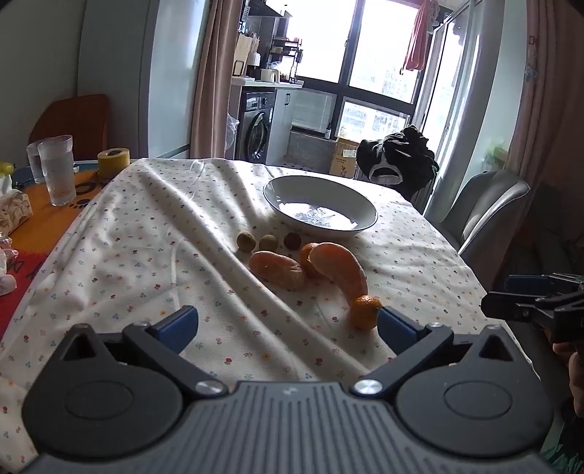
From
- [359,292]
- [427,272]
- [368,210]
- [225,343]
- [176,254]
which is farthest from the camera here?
[368,210]

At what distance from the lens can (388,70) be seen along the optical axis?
7.469 feet

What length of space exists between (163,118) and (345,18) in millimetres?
2436

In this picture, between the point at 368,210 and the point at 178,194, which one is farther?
the point at 368,210

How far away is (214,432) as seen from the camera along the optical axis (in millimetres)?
44

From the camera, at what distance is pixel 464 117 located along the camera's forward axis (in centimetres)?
108.6

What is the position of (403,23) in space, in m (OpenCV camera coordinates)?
(1.175, -2.244, 1.895)

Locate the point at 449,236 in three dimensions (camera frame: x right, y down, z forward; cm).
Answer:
(83.9, -3.3, 124.2)

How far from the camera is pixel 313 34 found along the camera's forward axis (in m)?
2.31

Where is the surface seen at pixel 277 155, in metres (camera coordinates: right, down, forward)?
(-0.112, -0.908, 2.701)

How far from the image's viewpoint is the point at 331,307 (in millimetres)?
321

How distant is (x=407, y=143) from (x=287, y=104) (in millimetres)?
1614

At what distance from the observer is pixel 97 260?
299mm

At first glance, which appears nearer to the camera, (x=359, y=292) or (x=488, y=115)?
(x=359, y=292)

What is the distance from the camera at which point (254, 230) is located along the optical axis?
422mm

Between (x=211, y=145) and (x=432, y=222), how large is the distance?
128.8 centimetres

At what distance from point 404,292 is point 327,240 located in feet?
0.49

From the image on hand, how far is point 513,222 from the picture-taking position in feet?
3.29

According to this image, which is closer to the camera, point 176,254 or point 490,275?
point 176,254

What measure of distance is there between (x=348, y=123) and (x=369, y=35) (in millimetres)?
1064

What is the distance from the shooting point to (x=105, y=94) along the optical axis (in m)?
0.87

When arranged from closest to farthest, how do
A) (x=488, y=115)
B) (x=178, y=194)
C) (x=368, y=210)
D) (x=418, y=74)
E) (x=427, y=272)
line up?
(x=427, y=272) < (x=178, y=194) < (x=368, y=210) < (x=488, y=115) < (x=418, y=74)

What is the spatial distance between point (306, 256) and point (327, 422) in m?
0.30
